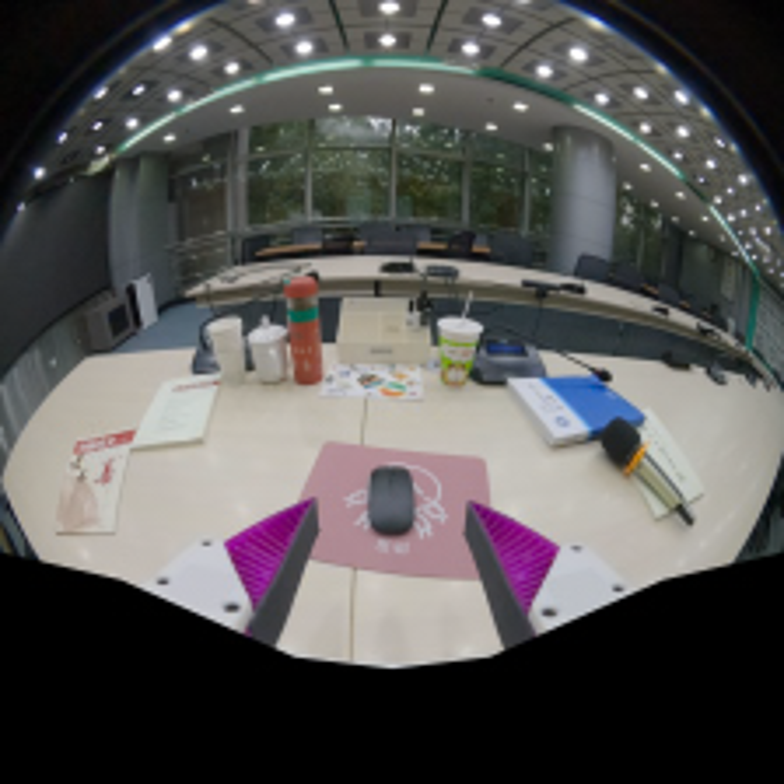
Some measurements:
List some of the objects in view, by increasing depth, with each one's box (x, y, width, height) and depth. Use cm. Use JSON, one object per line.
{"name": "pink mouse pad", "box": [301, 441, 189, 140], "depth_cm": 33.4}
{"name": "black computer mouse", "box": [368, 466, 48, 70], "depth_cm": 38.4}
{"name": "black microphone", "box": [602, 416, 91, 109], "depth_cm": 41.1}
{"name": "blue and white book", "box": [508, 374, 136, 70], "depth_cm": 53.7}
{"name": "white notebook", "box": [133, 374, 87, 74], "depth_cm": 53.9}
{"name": "red water bottle", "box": [284, 276, 38, 109], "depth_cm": 55.1}
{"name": "white paper cup", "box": [438, 318, 45, 70], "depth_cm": 57.5}
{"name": "white paper cup", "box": [206, 315, 39, 70], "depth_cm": 57.6}
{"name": "white ceramic mug", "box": [248, 315, 39, 67], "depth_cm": 58.6}
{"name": "colorful sticker sheet", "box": [322, 364, 102, 35], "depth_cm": 66.8}
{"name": "beige wooden box", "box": [336, 298, 94, 66], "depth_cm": 74.1}
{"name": "black microphone", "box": [522, 280, 62, 18], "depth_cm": 164.3}

